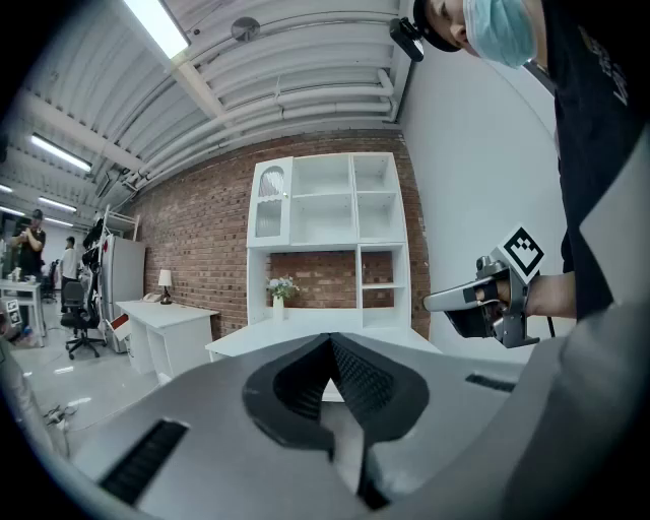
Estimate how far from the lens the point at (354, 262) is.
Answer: about 1188mm
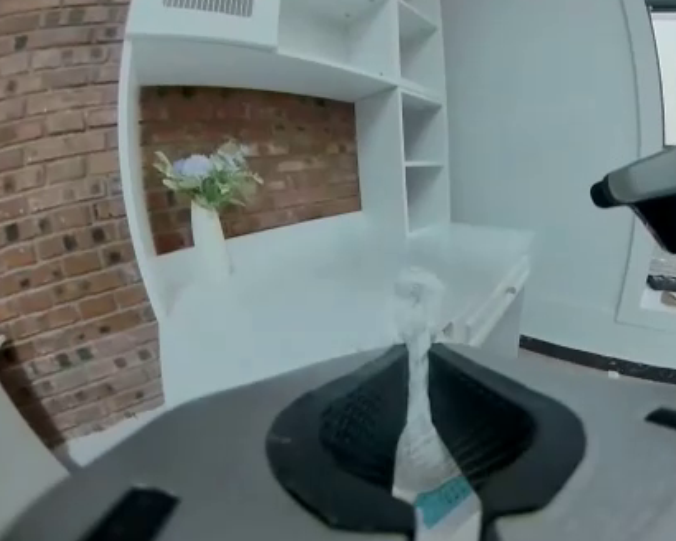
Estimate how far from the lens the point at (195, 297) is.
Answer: about 582mm
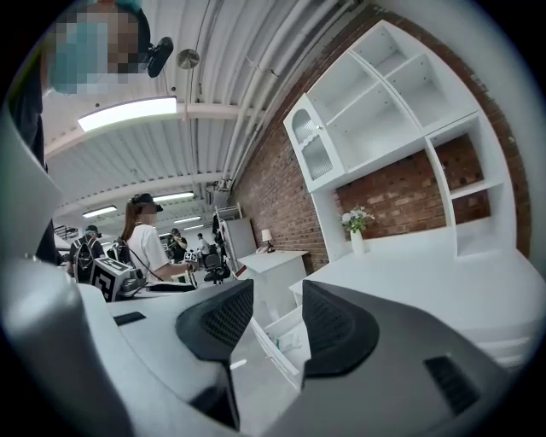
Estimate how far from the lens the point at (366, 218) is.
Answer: about 861mm
